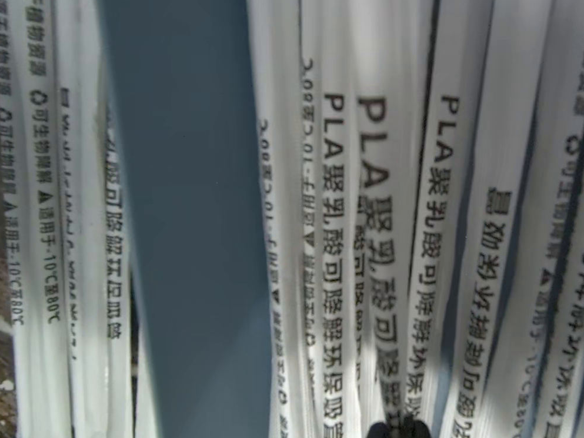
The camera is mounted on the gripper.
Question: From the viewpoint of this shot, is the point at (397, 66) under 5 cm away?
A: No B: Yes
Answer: A: No

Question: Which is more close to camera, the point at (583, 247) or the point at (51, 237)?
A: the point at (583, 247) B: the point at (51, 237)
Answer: A: the point at (583, 247)

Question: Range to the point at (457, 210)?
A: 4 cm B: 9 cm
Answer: B: 9 cm

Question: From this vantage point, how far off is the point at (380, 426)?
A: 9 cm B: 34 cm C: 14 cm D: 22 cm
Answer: A: 9 cm

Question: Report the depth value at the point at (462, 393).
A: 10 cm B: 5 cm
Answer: A: 10 cm

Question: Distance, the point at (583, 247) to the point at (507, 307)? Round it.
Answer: 2 cm.

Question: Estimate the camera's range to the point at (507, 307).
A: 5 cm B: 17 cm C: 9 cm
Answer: C: 9 cm

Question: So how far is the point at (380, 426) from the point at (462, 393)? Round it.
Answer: 3 cm.

